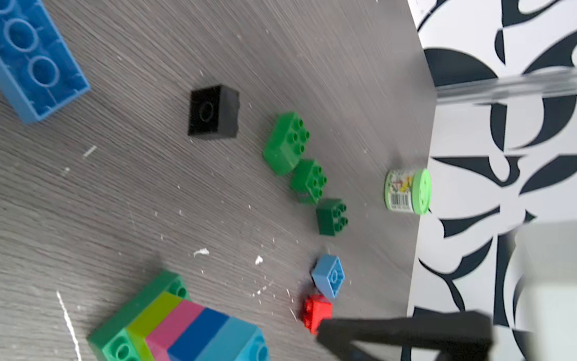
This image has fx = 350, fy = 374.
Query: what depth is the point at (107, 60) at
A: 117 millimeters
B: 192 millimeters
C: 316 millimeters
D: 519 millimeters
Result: B
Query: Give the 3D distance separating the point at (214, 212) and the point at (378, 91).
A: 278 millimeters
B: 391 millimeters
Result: B
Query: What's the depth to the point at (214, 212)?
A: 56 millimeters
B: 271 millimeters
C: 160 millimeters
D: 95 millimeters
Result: B
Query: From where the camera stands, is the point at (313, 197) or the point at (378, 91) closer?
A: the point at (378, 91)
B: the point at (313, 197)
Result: B
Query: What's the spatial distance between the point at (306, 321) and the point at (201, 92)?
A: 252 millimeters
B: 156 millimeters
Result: A
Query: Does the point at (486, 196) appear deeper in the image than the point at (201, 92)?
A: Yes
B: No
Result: A
